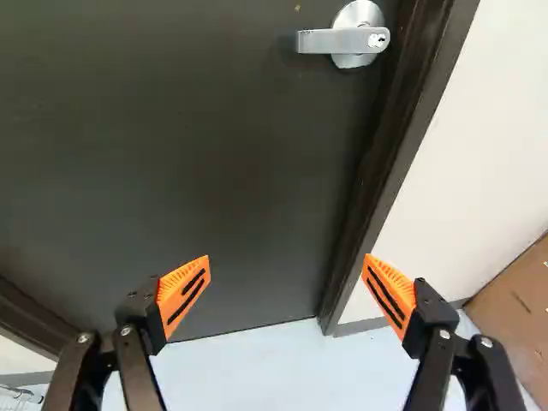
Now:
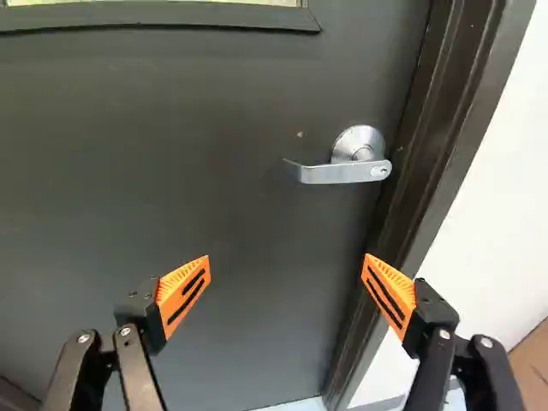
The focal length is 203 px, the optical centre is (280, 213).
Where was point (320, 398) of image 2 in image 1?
[314, 319]
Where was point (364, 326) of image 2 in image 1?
[356, 235]
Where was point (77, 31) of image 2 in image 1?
out of view
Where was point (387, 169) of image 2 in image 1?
[385, 39]
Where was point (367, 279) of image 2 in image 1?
on the gripper
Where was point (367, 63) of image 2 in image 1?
out of view
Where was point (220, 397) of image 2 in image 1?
[225, 312]
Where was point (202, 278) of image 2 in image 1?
on the gripper
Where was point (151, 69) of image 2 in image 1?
out of view
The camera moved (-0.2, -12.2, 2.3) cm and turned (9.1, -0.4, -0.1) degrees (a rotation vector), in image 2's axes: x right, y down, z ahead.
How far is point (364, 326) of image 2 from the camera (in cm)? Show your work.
Match in image 1: (356, 235)
Lens distortion: small
Without the rotation = (356, 235) rotated by (-9.1, 0.4, 0.1) degrees = (360, 269)
Parallax in y = 269 - 326 = -57 px
Pixels from centre = 269 - 213 = 56 px
Depth = (focal length × move down - pixels from centre × move ahead) / parallax = (203 × (-12.2) - 56 × 2.3) / (-57) = (-2476.6 - 128.8) / (-57) = -2605.4 / (-57) = 45.7 cm
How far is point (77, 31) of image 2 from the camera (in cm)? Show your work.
Match in image 1: out of view, so can't triangulate
Depth by eye ≈ 19.4 cm
